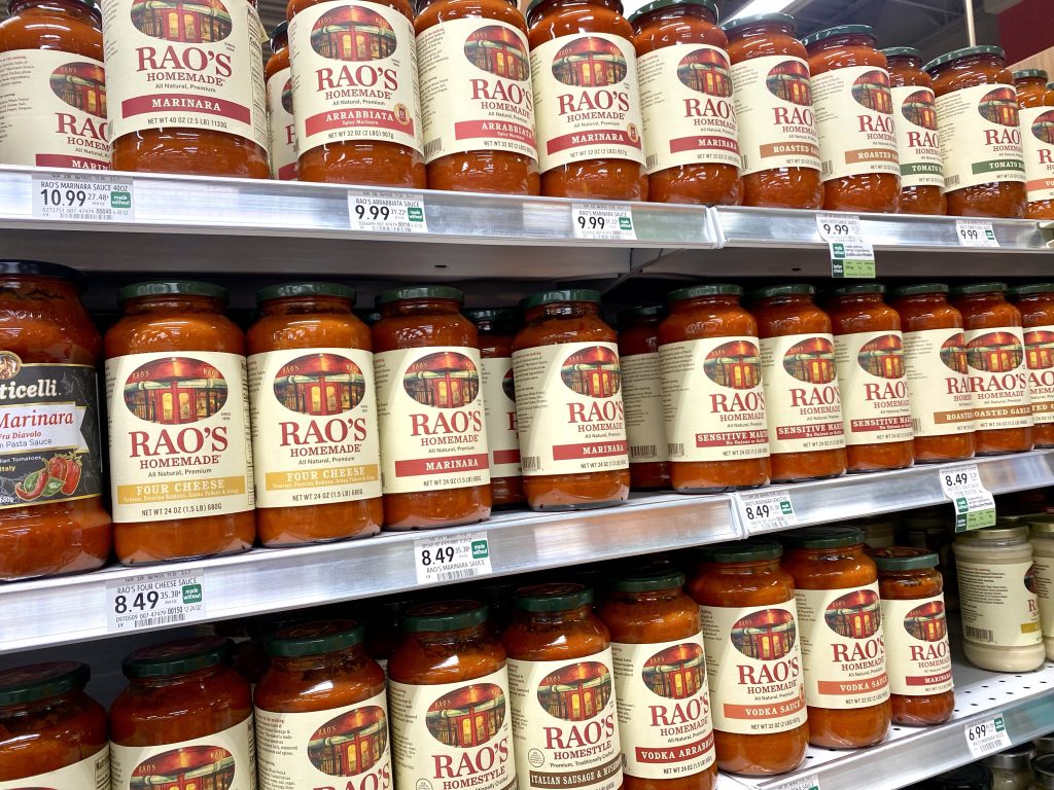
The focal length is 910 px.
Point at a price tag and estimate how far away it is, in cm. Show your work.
Position in the image: (82, 198)
Edge pixels: (33, 193), (132, 202)
Apparent span = sqrt((132 - 33)^2 + (202 - 193)^2) = 99 px
Real span ≈ 6.2 cm
Distance = focal length * real span / apparent span = 910 * 6.2 / 99 = 57.0 cm
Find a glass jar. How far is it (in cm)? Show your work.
Position in the image: (177, 426)
Edge pixels: (173, 280), (183, 559)
Apparent span = sqrt((183 - 173)^2 + (559 - 280)^2) = 279 px
Real span ≈ 18.4 cm
Distance = focal length * real span / apparent span = 910 * 18.4 / 279 = 60.0 cm
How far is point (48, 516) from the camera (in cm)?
57.3
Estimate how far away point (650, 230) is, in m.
0.730
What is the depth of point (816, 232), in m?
0.807
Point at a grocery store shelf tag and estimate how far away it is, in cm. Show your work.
Position in the image: (155, 601)
Edge pixels: (106, 610), (205, 589)
Apparent span = sqrt((205 - 106)^2 + (610 - 589)^2) = 101 px
Real span ≈ 6.3 cm
Distance = focal length * real span / apparent span = 910 * 6.3 / 101 = 56.8 cm
